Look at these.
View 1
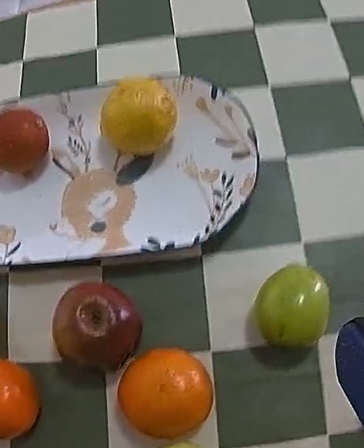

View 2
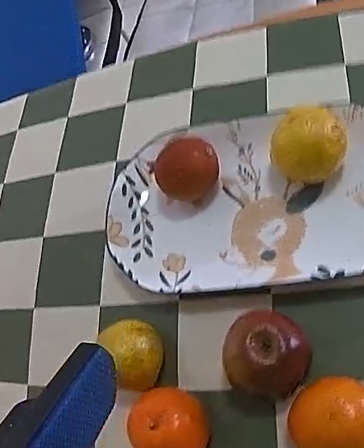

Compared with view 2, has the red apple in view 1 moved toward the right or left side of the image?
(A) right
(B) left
(B) left
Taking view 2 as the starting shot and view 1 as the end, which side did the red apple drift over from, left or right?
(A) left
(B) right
(B) right
